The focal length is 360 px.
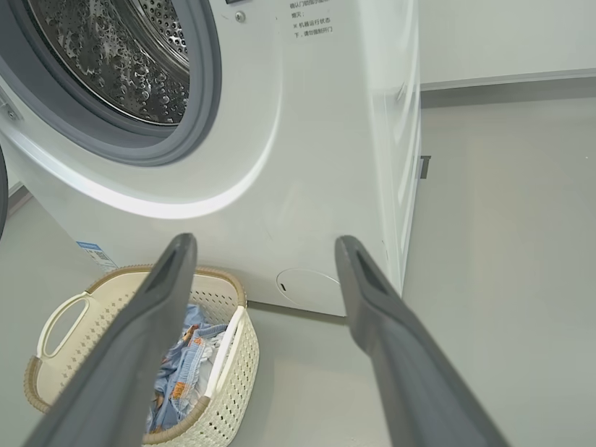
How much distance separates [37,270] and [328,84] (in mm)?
856

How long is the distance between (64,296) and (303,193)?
63.0 cm

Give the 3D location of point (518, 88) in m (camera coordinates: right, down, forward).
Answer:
(0.543, -0.337, 0.937)

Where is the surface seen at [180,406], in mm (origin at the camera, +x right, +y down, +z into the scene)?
(-139, 216, 413)

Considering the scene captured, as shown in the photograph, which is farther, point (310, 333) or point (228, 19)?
point (310, 333)

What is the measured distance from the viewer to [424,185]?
0.752m

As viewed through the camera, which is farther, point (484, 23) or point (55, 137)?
point (484, 23)

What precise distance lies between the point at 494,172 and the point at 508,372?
408 mm

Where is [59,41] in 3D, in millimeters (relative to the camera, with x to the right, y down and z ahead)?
(-338, -260, 452)

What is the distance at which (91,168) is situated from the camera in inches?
18.51

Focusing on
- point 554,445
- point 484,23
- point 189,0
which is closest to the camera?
point 189,0

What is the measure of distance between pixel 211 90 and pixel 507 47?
734 millimetres

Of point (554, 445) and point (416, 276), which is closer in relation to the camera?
point (554, 445)

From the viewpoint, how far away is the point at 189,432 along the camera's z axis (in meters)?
0.355

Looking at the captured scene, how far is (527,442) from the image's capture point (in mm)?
413

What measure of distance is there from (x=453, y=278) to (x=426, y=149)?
0.363m

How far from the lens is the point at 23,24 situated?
15.25 inches

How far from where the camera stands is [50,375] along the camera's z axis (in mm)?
439

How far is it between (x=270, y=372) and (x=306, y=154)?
339 mm

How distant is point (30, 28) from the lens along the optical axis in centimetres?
39.8

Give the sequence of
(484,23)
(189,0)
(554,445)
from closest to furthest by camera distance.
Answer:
(189,0) → (554,445) → (484,23)

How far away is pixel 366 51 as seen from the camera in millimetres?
262

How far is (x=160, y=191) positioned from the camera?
0.462 metres
